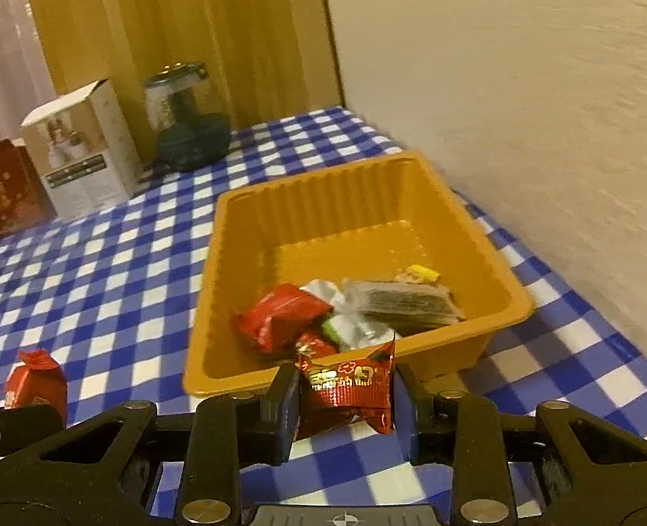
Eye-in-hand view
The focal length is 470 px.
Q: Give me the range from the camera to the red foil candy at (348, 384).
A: 13.3 cm.
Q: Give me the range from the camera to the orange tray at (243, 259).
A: 44.1 cm.
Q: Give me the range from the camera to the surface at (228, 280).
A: 38.6 cm.
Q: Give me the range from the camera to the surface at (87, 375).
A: 39.6 cm.
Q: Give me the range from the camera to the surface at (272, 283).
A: 45.2 cm.
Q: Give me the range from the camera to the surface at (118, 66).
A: 72.5 cm.
